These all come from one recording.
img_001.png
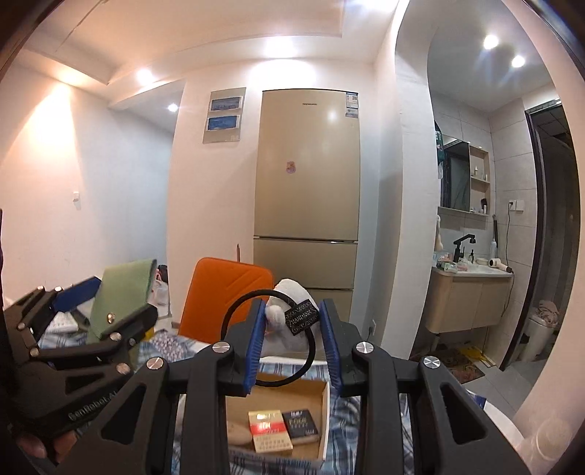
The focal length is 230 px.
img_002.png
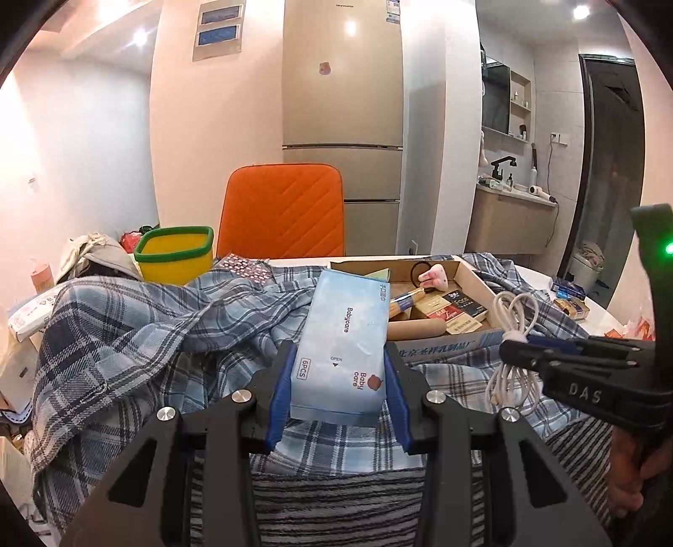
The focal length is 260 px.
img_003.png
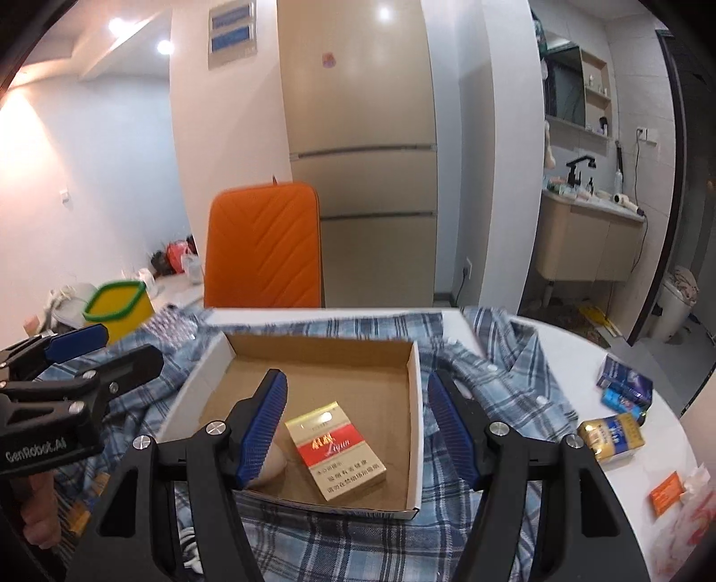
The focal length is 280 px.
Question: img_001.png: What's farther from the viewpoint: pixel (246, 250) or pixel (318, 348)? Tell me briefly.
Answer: Pixel (246, 250) is deeper.

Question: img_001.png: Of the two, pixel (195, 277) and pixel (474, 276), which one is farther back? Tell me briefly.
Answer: Pixel (474, 276) is the farther one.

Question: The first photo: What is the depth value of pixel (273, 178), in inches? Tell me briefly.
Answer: It's about 41.7 in away.

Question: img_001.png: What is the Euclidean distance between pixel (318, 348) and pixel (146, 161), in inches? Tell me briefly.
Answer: About 139.0 in.

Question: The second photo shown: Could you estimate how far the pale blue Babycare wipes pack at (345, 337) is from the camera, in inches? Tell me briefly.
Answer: I'd estimate 4.6 in.

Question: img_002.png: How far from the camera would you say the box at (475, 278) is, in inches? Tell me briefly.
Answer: Its depth is about 14.8 in.

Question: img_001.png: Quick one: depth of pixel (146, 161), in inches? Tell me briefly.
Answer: Pixel (146, 161) sits about 102.4 in away.

